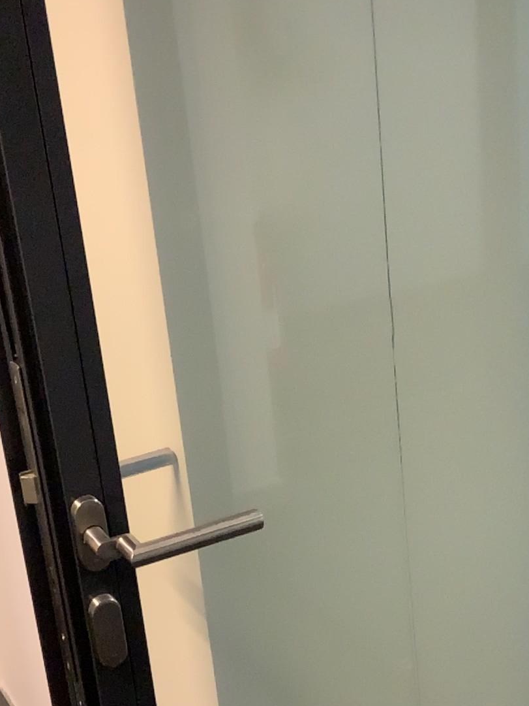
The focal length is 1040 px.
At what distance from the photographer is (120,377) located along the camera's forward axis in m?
1.18

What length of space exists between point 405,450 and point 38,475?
50 cm

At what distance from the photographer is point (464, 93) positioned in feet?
3.96

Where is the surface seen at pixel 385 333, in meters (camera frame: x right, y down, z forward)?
(0.14, -0.02, 1.22)

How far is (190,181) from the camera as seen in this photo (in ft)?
3.49

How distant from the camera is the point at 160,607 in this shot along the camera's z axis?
115cm

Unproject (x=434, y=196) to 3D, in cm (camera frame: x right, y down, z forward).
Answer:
(19, -18, 121)

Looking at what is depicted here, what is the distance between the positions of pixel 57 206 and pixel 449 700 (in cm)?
86

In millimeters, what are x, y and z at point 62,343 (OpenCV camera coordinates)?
(-177, -9, 904)

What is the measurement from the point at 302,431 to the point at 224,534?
297mm

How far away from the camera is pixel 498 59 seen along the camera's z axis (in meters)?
1.22

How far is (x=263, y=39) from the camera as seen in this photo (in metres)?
1.08

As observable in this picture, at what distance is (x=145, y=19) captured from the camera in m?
1.01

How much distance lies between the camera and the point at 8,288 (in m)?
0.88

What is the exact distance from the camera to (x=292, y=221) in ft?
3.71
